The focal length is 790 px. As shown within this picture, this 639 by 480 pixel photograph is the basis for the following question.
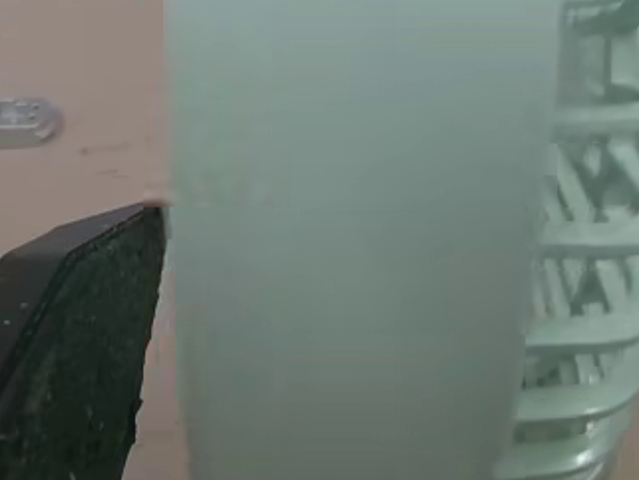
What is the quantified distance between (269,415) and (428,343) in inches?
0.53

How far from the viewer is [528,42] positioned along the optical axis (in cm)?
5.8

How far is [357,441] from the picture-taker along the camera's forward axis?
6.5cm

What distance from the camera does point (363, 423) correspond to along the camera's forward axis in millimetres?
64

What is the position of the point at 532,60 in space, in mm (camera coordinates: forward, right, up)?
(58, 16, 14)

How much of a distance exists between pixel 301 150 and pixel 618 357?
4.0 cm

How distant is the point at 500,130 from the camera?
5.9 centimetres

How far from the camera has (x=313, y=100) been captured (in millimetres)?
59

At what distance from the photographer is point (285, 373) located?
0.061 m

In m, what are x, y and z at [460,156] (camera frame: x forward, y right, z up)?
(0.059, 0.011, 0.006)

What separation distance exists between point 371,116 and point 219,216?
0.045 feet

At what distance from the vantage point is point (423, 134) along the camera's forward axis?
0.058 m

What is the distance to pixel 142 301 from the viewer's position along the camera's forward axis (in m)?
0.094

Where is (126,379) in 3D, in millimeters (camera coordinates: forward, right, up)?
(87, -20, -15)

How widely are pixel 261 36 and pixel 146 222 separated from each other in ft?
0.139

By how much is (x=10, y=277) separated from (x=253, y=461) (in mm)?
29

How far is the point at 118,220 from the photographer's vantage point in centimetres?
9.1

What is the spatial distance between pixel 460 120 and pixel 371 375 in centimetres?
2.1
